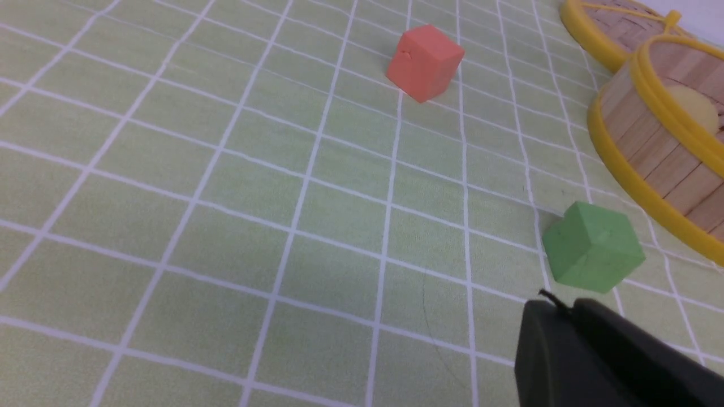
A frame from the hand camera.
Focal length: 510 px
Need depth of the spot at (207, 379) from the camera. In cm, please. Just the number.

18.9

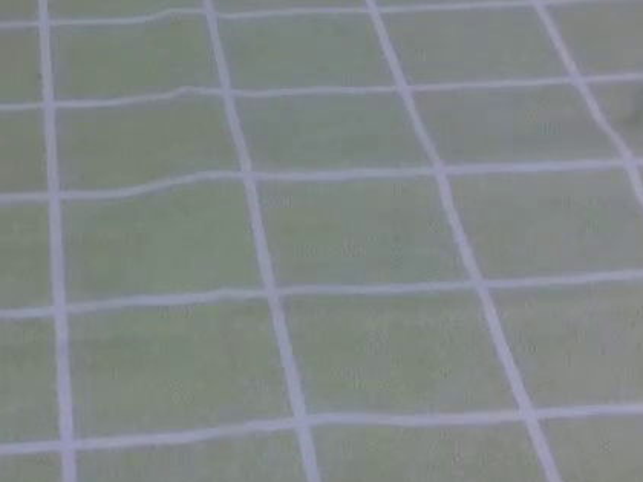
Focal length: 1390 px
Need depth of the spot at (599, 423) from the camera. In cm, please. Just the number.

29.4

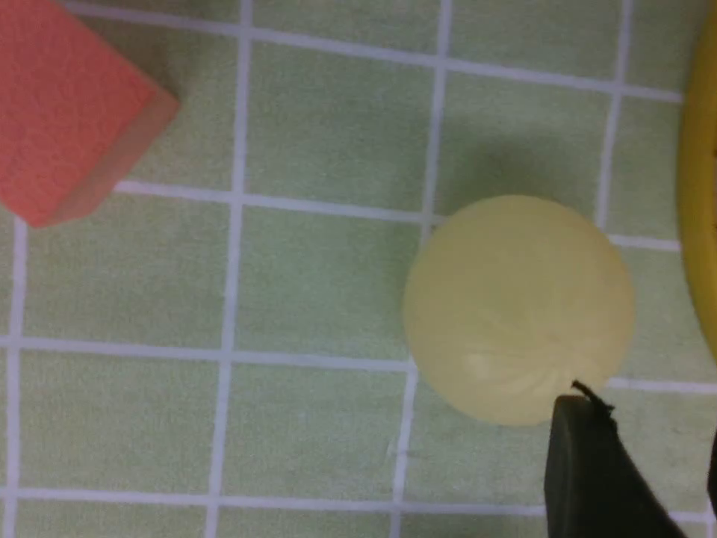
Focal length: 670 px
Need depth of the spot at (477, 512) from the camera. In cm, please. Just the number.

18.9

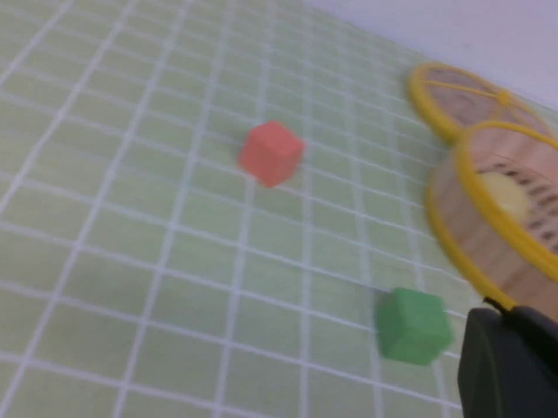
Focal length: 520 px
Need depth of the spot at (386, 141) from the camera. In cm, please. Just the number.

54.0

